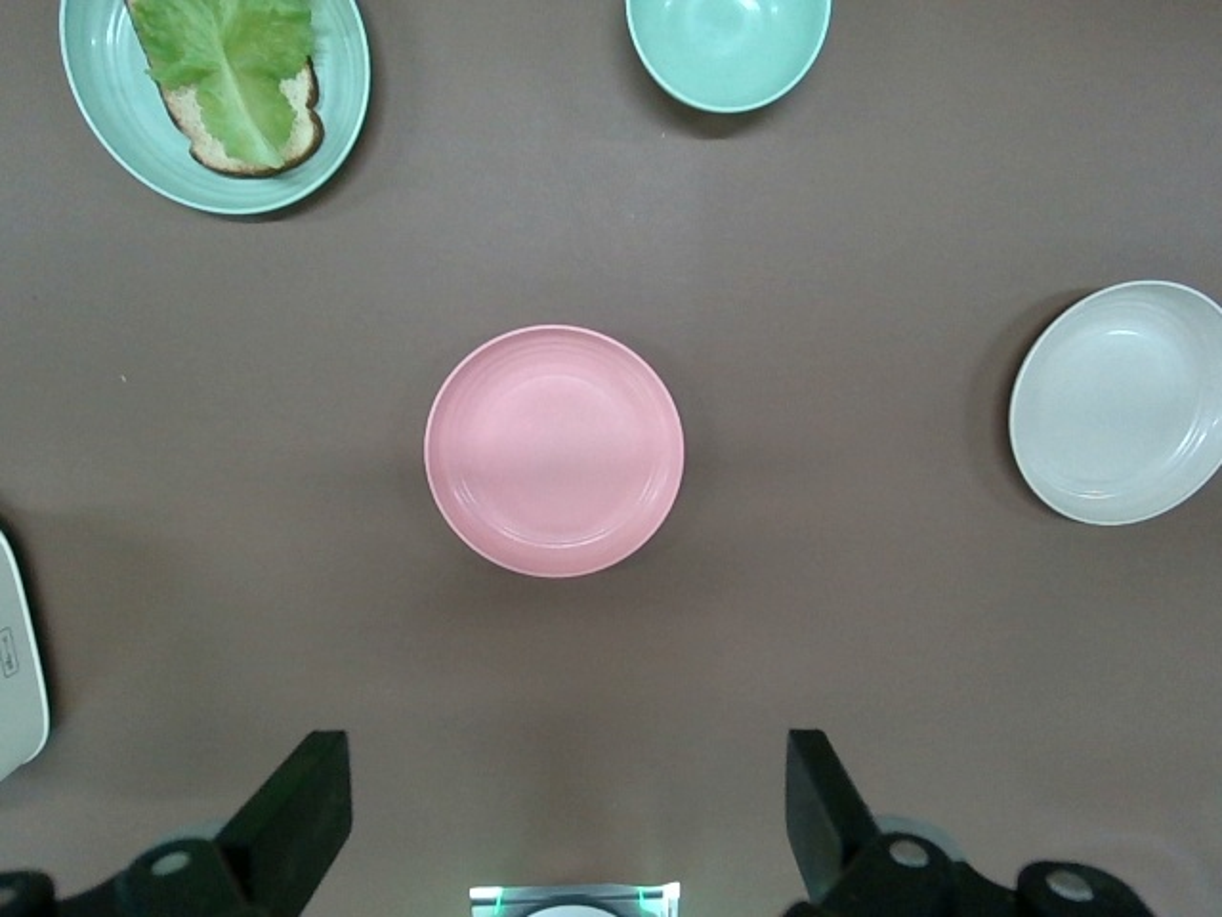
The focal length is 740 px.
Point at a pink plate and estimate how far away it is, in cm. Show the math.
Pixel: (554, 438)
Edges: (464, 360), (644, 540)
Apparent size = sqrt((644 - 464)^2 + (540 - 360)^2) = 255 px
Physical size: about 19.7 cm
Distance = focal length * physical size / apparent size = 740 * 19.7 / 255 = 57.2 cm
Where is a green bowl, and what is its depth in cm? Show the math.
Pixel: (722, 56)
Edges: (640, 56), (816, 56)
Apparent size = 816 - 640 = 176 px
Physical size: about 11.8 cm
Distance = focal length * physical size / apparent size = 740 * 11.8 / 176 = 49.6 cm
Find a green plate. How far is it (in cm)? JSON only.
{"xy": [117, 94], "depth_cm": 50.8}
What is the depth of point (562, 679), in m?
0.636
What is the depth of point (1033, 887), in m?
0.096
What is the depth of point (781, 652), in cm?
64.0
